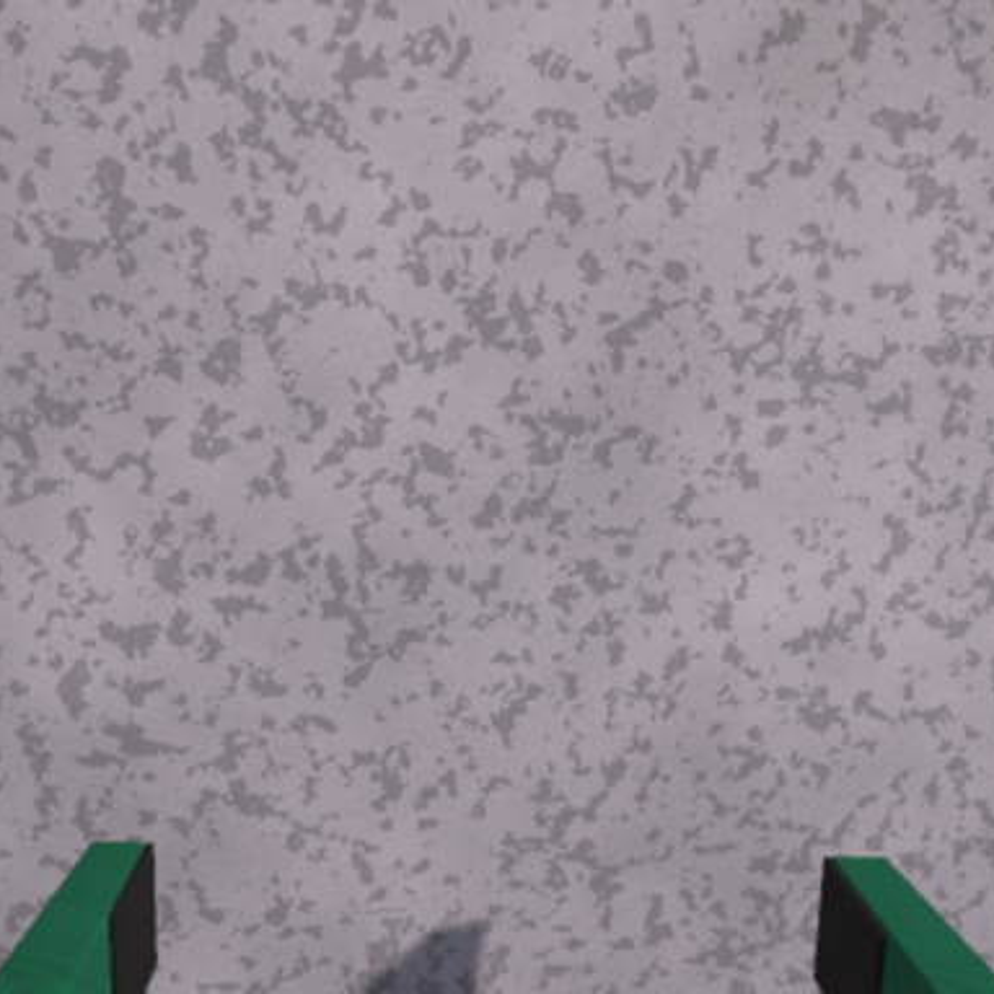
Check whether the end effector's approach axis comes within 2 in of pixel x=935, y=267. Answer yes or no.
No
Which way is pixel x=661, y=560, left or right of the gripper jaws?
Right, as far as I can tell.
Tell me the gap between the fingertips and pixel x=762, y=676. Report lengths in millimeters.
Looks like 82 mm.
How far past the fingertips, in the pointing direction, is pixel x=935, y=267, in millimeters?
Close to 55 mm.
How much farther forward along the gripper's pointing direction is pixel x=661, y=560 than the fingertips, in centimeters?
Around 5.4 cm forward.
